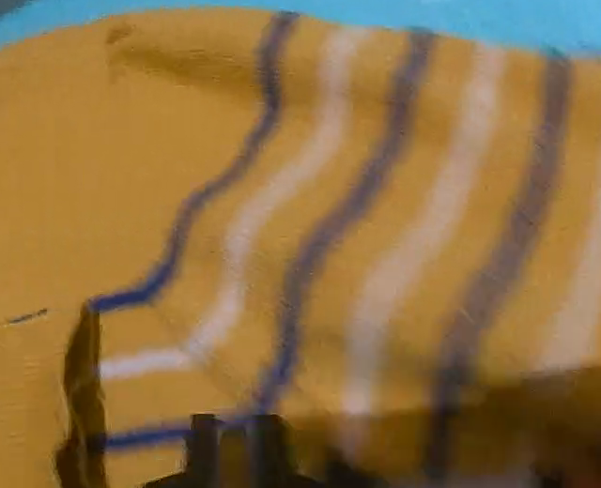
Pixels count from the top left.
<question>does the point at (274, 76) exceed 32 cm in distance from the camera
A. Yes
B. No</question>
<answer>B. No</answer>
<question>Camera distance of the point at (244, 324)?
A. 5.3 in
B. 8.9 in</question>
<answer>A. 5.3 in</answer>
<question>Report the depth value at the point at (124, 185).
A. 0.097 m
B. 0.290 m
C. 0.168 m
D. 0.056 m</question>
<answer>C. 0.168 m</answer>
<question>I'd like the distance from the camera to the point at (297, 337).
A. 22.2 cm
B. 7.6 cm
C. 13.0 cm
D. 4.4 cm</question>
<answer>C. 13.0 cm</answer>
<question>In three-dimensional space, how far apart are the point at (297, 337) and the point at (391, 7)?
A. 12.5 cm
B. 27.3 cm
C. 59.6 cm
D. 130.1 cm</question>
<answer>A. 12.5 cm</answer>
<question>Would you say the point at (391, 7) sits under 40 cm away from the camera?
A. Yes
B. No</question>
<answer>A. Yes</answer>
